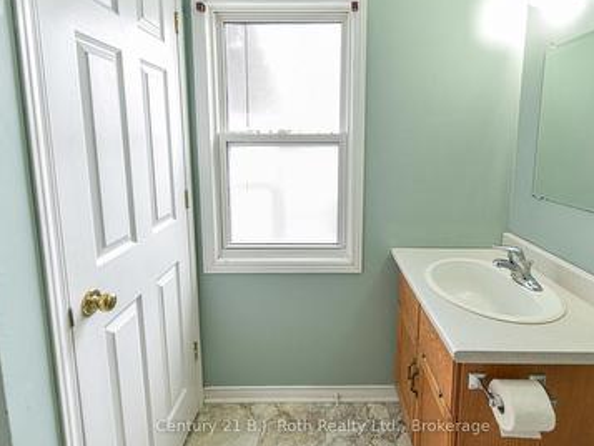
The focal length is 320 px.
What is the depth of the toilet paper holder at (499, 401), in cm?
93.6
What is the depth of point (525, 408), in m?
0.843
